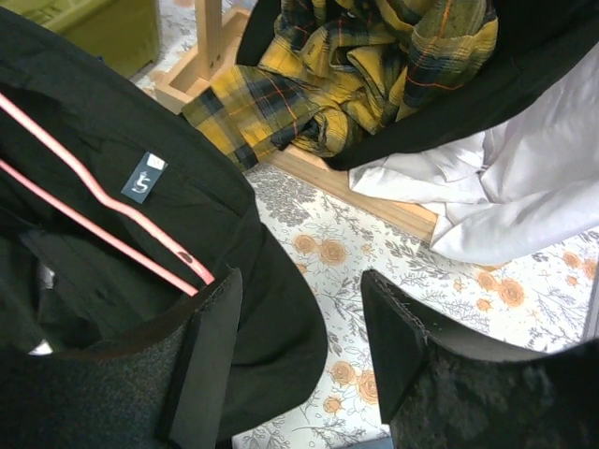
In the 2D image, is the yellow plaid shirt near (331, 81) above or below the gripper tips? above
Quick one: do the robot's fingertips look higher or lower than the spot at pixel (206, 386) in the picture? higher
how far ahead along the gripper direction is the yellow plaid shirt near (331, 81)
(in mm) 401 mm
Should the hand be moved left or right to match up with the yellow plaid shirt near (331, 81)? right
